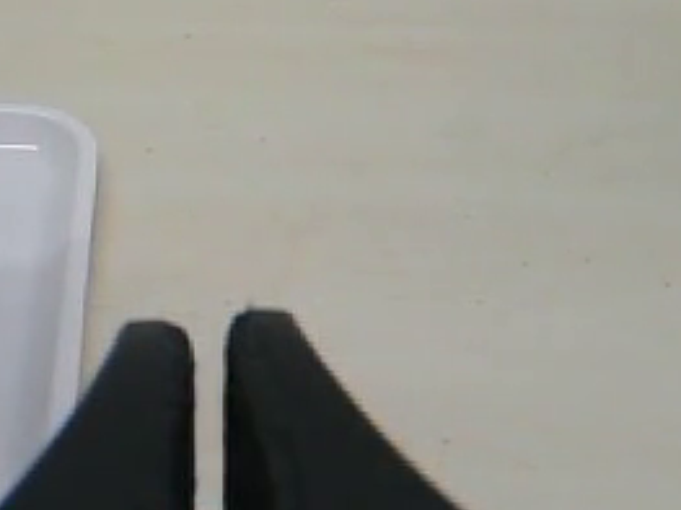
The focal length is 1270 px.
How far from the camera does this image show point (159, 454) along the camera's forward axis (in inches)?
3.51

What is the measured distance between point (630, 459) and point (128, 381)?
0.317 meters

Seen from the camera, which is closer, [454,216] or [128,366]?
[128,366]

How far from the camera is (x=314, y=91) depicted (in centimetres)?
53.5

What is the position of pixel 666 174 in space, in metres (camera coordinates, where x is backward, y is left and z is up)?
(-0.513, -0.123, 0.032)

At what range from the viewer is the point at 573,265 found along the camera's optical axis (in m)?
0.465

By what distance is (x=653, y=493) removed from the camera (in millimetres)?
389

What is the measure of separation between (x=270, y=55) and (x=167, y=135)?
0.263ft

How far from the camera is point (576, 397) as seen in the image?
414 millimetres

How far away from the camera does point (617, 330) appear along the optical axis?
44.1 cm

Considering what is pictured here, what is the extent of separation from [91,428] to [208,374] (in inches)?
12.23

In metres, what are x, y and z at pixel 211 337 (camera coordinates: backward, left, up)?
(-0.415, 0.042, -0.027)

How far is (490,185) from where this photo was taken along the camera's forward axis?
0.497 m

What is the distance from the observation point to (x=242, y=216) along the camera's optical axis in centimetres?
46.5

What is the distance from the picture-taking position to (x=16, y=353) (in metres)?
0.397

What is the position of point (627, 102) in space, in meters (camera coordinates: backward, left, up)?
(-0.554, -0.119, 0.065)

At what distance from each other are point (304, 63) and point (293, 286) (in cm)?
14.9

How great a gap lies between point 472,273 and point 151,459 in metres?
0.371

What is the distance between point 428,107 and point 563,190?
0.069 m
